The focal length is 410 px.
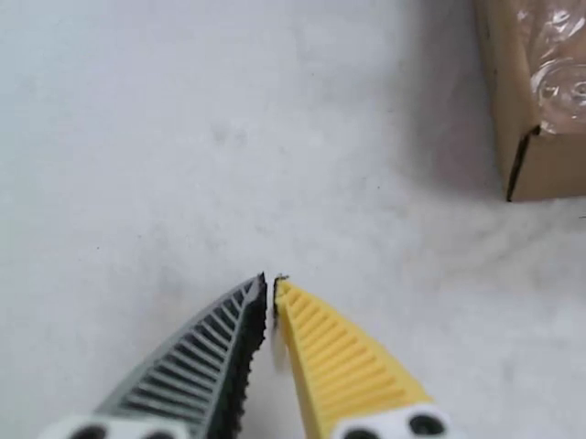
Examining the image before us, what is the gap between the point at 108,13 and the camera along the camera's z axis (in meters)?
0.305

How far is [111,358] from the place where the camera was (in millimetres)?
201

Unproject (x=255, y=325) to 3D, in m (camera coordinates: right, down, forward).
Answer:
(-0.011, 0.031, 0.121)

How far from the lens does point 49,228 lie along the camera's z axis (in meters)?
0.252

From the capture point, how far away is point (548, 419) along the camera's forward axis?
0.434 feet

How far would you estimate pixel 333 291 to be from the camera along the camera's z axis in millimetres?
172

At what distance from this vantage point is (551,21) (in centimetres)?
16.7

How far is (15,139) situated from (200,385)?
0.286m

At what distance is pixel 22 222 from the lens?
10.28 inches

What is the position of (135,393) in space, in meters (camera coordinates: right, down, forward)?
(-0.033, 0.036, 0.087)

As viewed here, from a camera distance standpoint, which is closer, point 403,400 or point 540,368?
point 403,400

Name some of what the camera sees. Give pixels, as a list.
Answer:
- box (542, 166)

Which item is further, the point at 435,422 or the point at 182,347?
the point at 182,347

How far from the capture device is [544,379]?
5.35 inches

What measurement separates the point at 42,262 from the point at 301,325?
0.197m

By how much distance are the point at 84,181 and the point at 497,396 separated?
9.70 inches

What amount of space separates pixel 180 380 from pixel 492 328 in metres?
0.110

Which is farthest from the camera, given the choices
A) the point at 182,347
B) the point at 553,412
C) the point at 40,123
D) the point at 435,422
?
the point at 40,123
